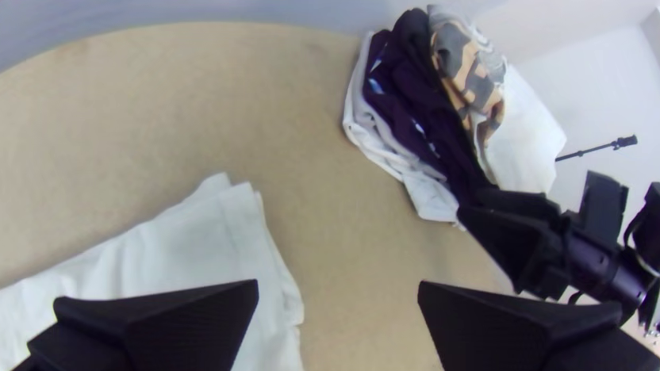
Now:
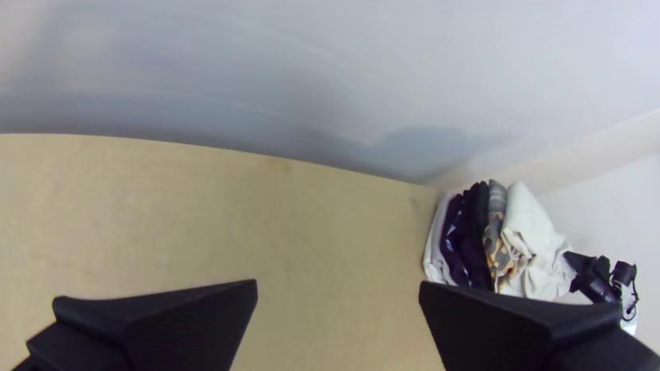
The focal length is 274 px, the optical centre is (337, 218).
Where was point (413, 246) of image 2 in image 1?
[322, 102]
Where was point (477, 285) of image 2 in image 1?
[445, 149]
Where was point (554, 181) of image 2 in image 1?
[521, 46]
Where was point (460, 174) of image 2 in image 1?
hidden
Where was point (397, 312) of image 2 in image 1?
[308, 212]
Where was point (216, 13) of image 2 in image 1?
out of view
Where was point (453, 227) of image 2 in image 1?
[379, 61]
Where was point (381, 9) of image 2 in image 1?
out of view
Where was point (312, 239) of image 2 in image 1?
[112, 126]
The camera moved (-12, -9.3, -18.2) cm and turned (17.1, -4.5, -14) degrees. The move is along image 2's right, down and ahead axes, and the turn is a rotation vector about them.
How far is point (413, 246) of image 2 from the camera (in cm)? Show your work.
Same point in image 1: (322, 102)
Lens distortion: too large to triangulate
Depth ≈ 51.9 cm
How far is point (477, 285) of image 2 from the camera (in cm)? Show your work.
Same point in image 1: (445, 149)
Lens distortion: too large to triangulate
Depth ≈ 49.6 cm
